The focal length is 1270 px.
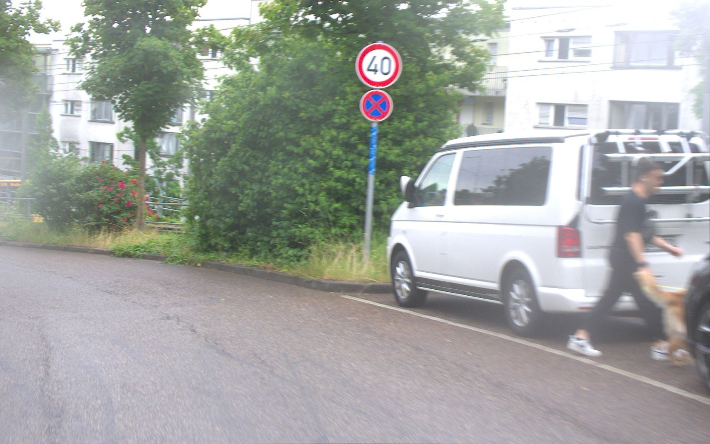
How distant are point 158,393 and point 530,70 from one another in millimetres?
45412

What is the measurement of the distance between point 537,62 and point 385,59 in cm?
3722

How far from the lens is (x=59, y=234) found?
92.9ft

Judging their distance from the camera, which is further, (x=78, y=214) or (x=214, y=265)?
(x=78, y=214)

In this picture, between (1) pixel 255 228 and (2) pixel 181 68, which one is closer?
(1) pixel 255 228

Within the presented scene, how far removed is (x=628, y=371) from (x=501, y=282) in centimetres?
250

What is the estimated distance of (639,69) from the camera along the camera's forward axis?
49089 millimetres

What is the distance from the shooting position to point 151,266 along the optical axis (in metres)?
22.2

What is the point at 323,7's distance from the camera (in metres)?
17.9

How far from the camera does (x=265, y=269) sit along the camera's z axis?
63.9 feet

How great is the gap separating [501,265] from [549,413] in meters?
4.01

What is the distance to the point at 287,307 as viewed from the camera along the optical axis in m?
15.5

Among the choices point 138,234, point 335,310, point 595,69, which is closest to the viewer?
point 335,310

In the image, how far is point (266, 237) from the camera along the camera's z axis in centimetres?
2089

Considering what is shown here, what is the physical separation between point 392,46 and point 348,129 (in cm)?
163

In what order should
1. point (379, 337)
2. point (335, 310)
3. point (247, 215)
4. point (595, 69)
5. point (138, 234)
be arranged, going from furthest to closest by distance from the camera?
1. point (595, 69)
2. point (138, 234)
3. point (247, 215)
4. point (335, 310)
5. point (379, 337)

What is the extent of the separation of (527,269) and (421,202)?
232cm

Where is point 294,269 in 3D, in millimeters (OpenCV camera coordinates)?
(-844, 762, 18532)

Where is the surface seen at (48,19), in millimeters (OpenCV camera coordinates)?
(-7616, -4935, 31718)

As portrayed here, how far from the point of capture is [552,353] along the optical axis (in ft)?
36.7

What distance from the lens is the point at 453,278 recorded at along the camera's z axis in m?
13.7

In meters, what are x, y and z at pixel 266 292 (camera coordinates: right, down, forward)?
(-1.16, 1.00, 16.98)

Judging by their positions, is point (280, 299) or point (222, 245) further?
point (222, 245)
